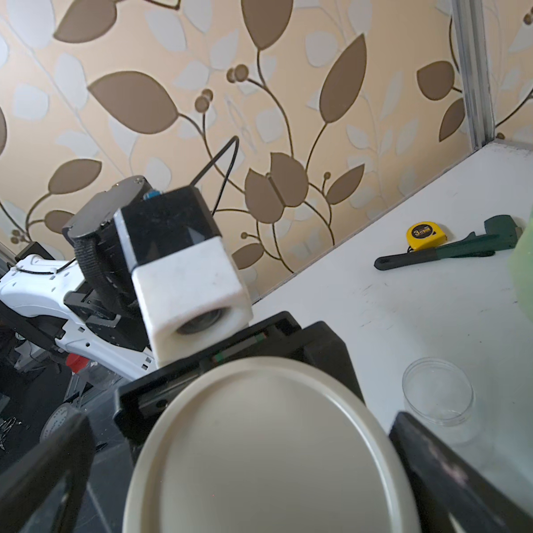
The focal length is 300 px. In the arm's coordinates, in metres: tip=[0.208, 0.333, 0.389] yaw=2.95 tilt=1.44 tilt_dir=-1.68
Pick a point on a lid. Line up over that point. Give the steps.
Lid: at (264, 451)
Spot straight below the gripper: (239, 432)
Error right in the picture ≈ 0.007 m
Error up in the picture ≈ -0.006 m
Picture right, in the arm's axes = (cos(yaw), sin(yaw)) = (cos(2.95), sin(2.95)) = (-0.982, 0.190)
Picture up, in the arm's axes = (-sin(yaw), cos(yaw)) = (-0.190, -0.982)
Move = error right · picture right + error up · picture up = 0.007 · (-0.982, 0.190) + (-0.006) · (-0.190, -0.982) = (-0.006, 0.007) m
Target = tip + move = (0.208, 0.333) + (-0.006, 0.007) = (0.202, 0.340) m
Distance to move = √((-0.006)² + 0.007²) = 0.009 m
Lined up before moving (within 0.02 m)? 0.009 < 0.02, so yes
